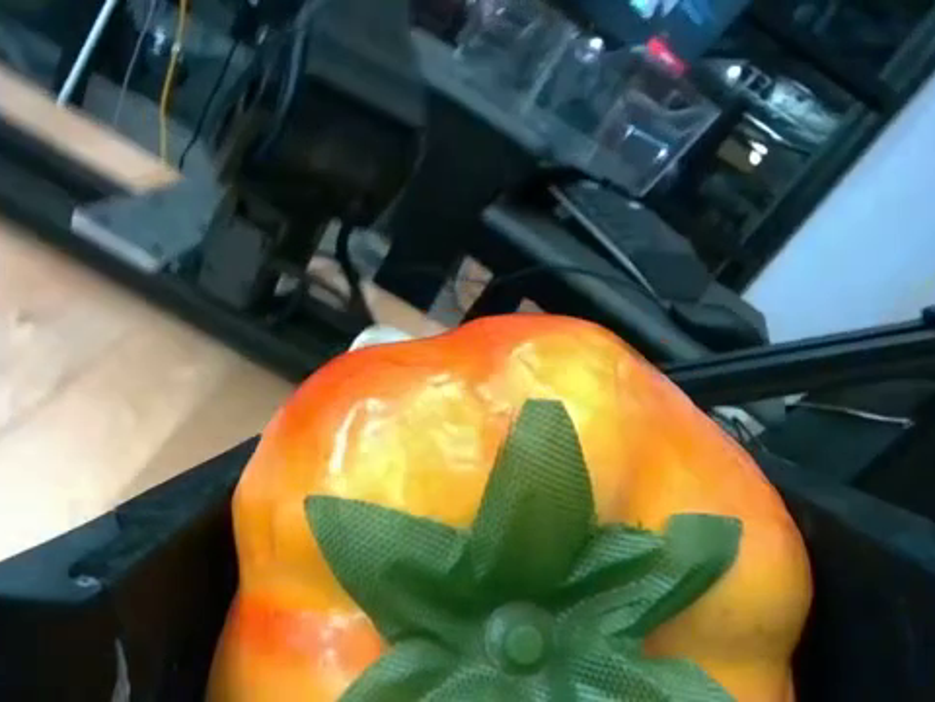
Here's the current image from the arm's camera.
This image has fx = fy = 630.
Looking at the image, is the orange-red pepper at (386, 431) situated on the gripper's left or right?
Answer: Left
